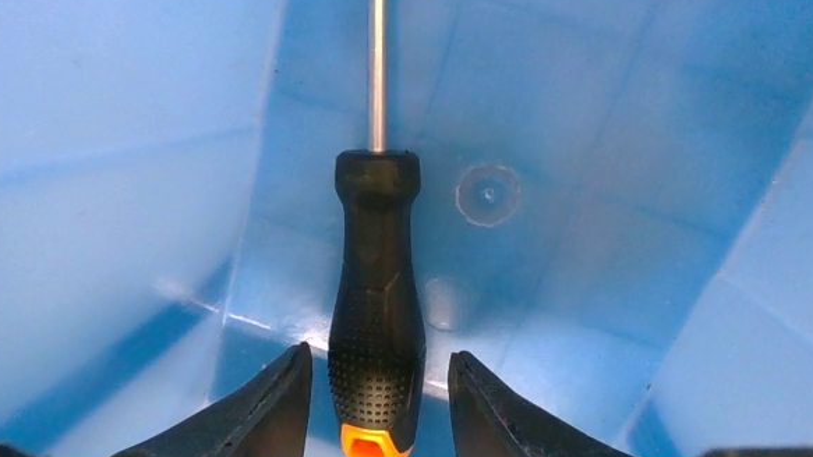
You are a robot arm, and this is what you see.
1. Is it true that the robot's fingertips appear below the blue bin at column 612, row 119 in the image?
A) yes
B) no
A
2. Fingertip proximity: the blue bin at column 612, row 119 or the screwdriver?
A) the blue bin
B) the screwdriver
B
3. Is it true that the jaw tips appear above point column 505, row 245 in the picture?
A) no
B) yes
A
